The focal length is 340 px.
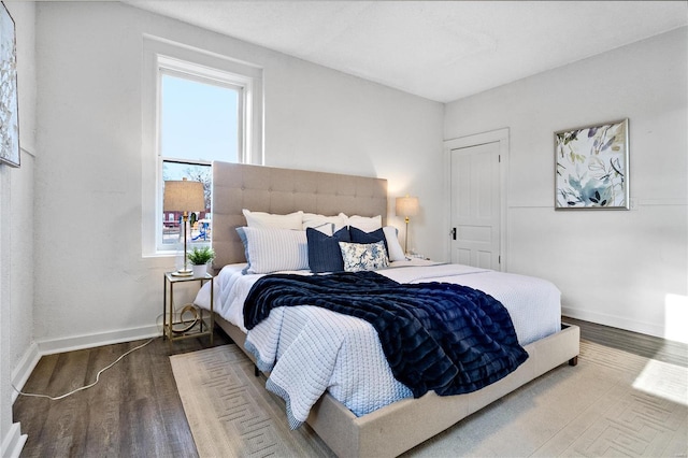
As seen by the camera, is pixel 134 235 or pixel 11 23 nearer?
pixel 11 23

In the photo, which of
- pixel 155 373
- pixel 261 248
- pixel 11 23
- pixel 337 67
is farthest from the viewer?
pixel 337 67

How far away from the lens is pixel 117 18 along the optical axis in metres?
2.80

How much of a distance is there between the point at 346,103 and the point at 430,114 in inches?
59.1

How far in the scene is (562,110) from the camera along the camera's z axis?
3.82 metres

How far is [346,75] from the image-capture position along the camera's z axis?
13.5ft

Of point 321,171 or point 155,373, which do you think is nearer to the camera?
point 155,373

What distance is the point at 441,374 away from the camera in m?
1.49

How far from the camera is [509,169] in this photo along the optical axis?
14.2 feet

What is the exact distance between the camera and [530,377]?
211 cm

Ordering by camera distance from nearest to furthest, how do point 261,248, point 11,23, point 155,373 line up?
point 11,23 → point 155,373 → point 261,248

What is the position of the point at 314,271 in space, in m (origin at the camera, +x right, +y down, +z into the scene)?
(-0.24, 0.35, 2.78)

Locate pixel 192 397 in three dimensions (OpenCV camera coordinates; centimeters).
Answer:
(-89, 99, 201)

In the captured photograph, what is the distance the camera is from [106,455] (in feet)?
4.96

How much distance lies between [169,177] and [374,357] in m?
2.69

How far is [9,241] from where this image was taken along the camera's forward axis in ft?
4.84

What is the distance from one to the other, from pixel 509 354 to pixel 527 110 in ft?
11.1

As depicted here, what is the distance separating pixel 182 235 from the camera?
3195 mm

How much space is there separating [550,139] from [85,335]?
4986 millimetres

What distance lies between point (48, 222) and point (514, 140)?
4.82 meters

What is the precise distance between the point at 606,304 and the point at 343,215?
2.87 metres

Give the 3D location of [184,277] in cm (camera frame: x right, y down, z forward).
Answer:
(-130, 40, 277)
